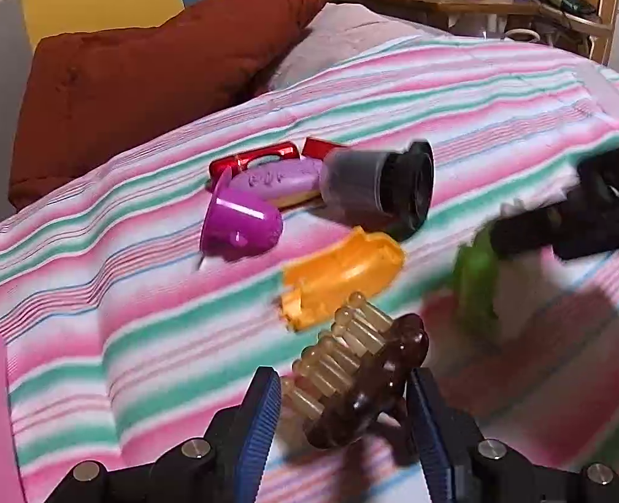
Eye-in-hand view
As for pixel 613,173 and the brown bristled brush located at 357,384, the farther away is the brown bristled brush located at 357,384.
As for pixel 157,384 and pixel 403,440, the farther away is pixel 157,384.
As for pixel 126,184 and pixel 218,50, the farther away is pixel 218,50.
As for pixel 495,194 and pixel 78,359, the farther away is pixel 495,194.
